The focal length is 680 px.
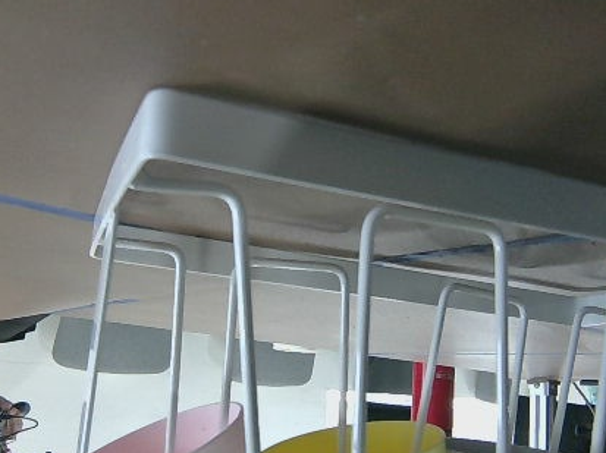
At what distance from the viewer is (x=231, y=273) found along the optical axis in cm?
26.5

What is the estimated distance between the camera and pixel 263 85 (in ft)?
0.439

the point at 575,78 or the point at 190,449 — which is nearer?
the point at 575,78

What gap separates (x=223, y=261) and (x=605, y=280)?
164 mm

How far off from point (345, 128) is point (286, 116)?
0.014 meters

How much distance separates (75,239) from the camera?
0.948 ft

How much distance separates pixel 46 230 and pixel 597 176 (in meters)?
0.207

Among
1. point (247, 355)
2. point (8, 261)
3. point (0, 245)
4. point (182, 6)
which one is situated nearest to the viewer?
point (182, 6)

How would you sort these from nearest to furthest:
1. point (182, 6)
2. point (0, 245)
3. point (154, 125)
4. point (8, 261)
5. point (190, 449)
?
point (182, 6) < point (154, 125) < point (190, 449) < point (0, 245) < point (8, 261)

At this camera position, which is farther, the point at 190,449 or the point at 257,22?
the point at 190,449

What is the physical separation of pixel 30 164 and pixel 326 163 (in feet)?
0.313

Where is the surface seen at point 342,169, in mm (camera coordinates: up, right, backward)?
(12, 8, -146)

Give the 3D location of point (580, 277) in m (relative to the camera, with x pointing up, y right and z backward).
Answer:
(-0.022, 0.118, -0.292)

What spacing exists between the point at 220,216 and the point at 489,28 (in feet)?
0.461

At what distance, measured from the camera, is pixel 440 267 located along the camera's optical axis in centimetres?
29.3

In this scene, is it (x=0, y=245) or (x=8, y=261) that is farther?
(x=8, y=261)

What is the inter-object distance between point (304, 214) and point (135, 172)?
3.47 inches

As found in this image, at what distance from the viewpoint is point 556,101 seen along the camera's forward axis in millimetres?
132

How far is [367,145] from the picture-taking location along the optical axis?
0.490ft

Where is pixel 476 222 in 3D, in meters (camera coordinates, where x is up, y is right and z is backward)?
(0.001, 0.047, -0.186)

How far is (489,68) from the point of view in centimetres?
12.1

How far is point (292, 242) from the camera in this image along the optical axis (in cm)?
26.6

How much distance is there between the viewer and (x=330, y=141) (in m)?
0.146
